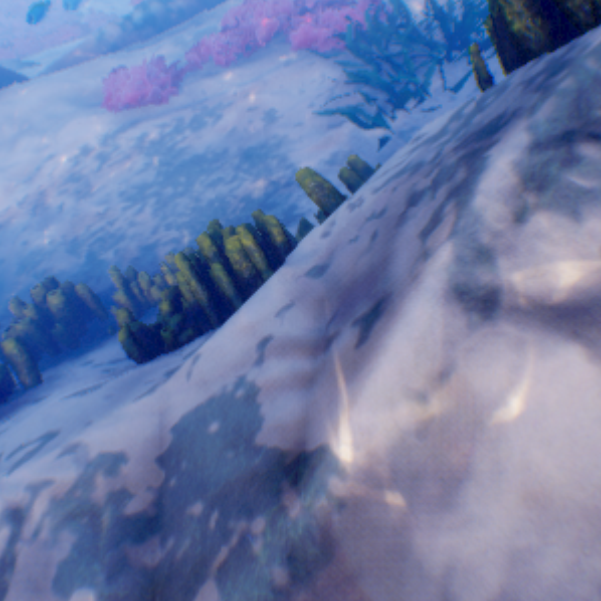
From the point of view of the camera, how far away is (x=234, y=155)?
925cm

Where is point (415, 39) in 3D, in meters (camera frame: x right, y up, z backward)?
(1.52, 3.60, -8.66)

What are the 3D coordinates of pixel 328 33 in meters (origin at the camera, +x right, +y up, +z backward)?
(0.41, 4.31, -10.01)

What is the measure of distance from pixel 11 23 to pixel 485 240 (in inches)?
900

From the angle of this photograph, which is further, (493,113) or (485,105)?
(485,105)

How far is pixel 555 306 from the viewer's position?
6.27 ft

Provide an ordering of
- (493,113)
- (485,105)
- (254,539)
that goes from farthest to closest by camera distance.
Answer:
(485,105), (493,113), (254,539)

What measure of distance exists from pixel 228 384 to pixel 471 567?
4.15ft

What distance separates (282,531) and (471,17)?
7923 millimetres

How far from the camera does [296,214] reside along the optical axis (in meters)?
7.81

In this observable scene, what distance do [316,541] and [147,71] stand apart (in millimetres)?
10431

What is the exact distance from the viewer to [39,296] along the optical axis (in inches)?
290

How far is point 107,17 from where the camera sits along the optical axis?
19.7 m

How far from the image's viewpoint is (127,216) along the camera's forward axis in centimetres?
895

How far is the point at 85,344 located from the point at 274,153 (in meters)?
3.73

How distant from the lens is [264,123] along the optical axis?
9.53 m

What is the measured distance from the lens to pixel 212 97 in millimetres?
10497

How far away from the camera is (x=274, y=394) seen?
2.58 meters

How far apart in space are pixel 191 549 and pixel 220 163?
7.50 m

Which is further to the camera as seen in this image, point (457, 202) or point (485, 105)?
point (485, 105)

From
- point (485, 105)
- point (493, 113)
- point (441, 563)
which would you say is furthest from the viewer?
point (485, 105)

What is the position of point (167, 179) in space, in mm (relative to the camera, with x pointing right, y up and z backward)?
(-2004, 1821, -9261)
